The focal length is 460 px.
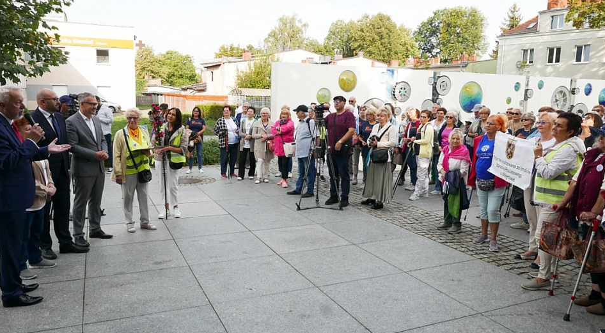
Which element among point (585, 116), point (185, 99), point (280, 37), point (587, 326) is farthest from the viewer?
point (280, 37)

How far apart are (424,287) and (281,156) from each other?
6420 mm

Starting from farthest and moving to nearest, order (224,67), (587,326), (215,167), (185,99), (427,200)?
1. (224,67)
2. (185,99)
3. (215,167)
4. (427,200)
5. (587,326)

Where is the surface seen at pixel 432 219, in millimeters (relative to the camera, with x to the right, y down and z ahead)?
(2190, 898, 7779)

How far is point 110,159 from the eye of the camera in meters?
12.3

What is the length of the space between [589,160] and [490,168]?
5.37ft

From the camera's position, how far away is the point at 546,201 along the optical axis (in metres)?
4.84

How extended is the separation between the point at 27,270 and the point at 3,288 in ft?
2.44

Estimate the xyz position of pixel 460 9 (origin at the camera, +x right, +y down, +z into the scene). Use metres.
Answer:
(25.54, -25.30, 74.50)

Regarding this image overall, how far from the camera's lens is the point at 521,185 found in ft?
17.8

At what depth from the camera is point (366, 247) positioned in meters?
6.15

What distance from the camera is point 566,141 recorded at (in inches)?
188

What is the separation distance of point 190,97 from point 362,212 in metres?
37.1

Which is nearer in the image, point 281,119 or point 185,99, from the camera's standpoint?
point 281,119

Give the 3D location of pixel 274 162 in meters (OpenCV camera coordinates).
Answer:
(-0.92, -0.15, 15.13)

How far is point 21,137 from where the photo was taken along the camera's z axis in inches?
170

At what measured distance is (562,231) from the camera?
4.32 m

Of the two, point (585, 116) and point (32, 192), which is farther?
point (585, 116)

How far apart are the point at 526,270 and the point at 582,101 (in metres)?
19.5

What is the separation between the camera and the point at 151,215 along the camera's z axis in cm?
775

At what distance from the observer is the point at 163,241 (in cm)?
627

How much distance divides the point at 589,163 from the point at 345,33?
258ft

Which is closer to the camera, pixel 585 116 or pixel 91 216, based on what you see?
pixel 91 216
